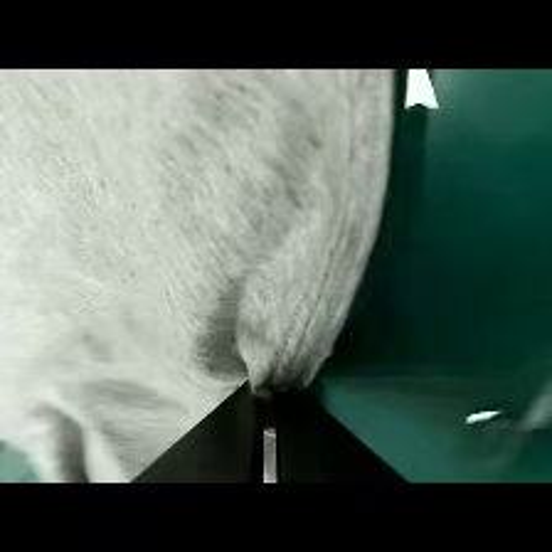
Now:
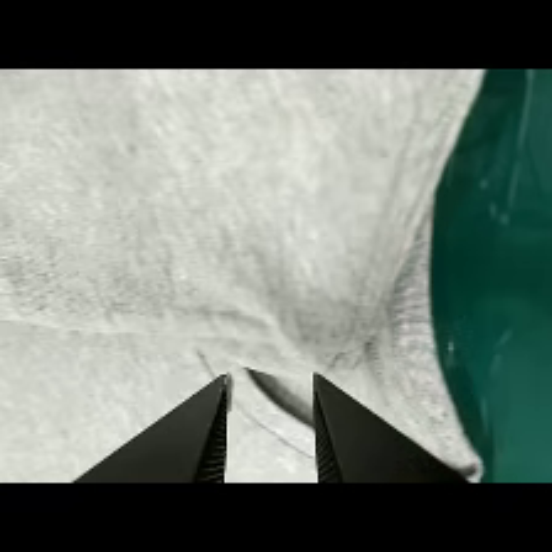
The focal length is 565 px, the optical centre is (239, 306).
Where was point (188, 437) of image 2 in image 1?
on the gripper
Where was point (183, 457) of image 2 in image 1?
on the gripper
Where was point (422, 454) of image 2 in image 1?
on the gripper
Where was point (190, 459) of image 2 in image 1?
on the gripper
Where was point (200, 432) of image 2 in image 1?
on the gripper
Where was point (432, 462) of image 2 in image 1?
on the gripper
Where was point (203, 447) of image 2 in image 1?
on the gripper
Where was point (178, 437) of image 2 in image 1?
on the gripper
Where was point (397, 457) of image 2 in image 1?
on the gripper
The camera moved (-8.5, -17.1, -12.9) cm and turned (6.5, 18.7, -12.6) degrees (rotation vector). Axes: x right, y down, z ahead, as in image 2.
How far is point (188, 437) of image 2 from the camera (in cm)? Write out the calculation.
Same point in image 1: it moves with the camera, so can't triangulate
Estimated depth ≈ 12.3 cm
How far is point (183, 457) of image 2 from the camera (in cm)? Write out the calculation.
Same point in image 1: it moves with the camera, so can't triangulate
Estimated depth ≈ 11.6 cm
